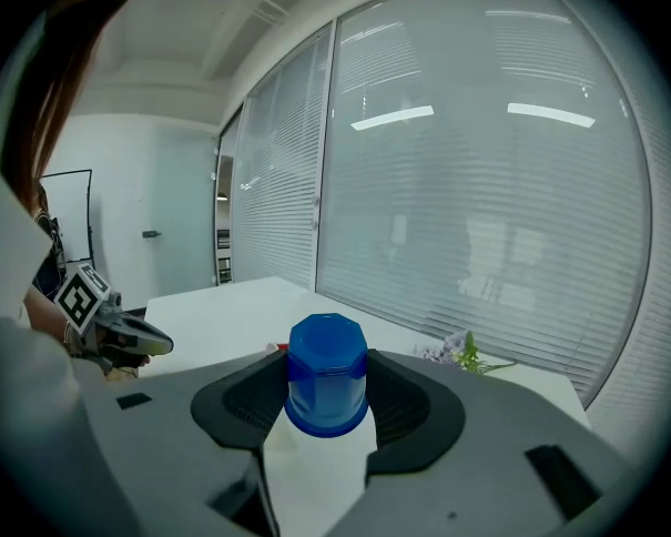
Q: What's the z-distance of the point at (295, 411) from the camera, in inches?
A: 3.5
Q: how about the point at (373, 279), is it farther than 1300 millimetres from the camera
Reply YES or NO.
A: NO
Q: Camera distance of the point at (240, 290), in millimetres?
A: 638
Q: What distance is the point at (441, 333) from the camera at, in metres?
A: 0.410
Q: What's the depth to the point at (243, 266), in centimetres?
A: 120.0
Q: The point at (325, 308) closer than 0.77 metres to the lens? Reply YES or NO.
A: YES
